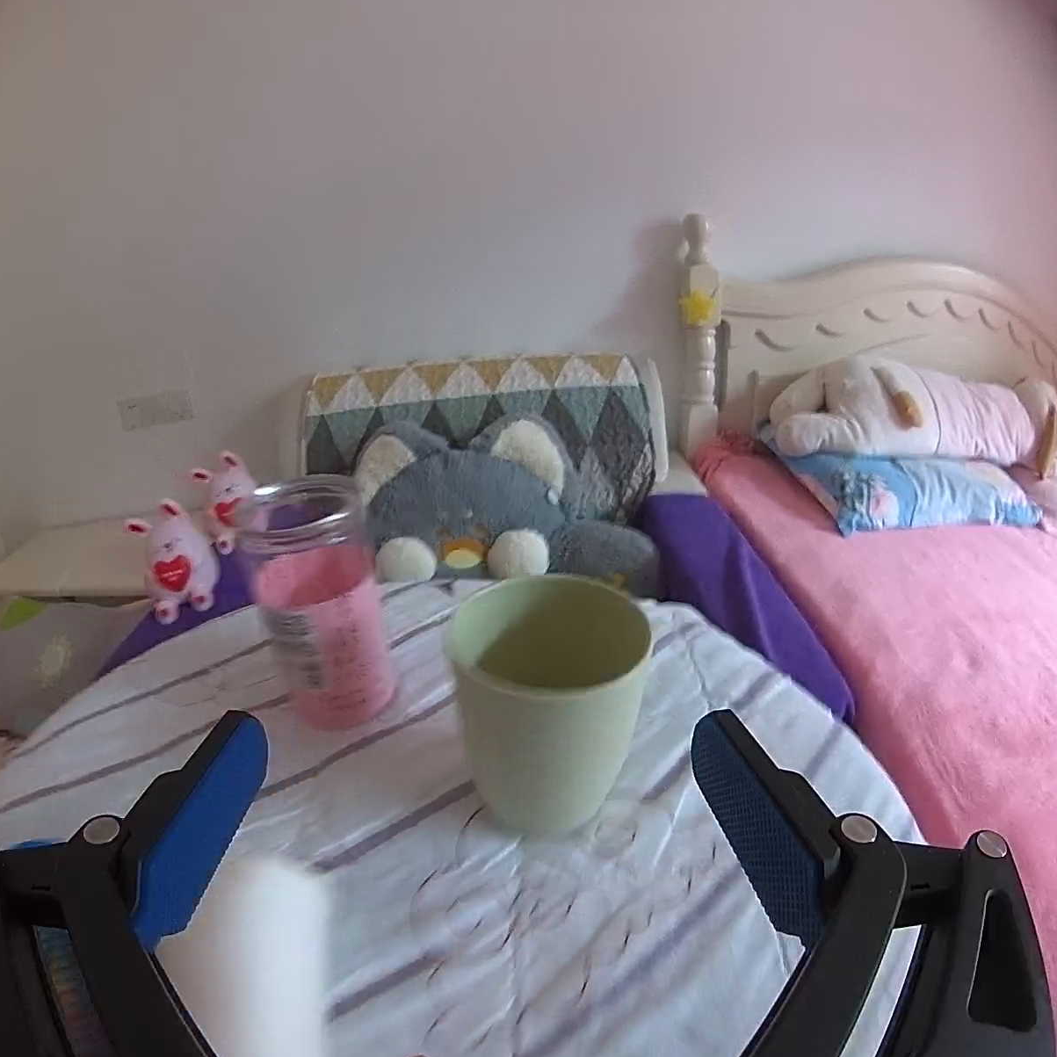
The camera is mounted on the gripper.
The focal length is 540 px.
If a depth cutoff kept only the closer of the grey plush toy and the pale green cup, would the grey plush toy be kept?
No.
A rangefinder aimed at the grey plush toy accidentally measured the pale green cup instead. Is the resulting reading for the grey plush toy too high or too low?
Too low.
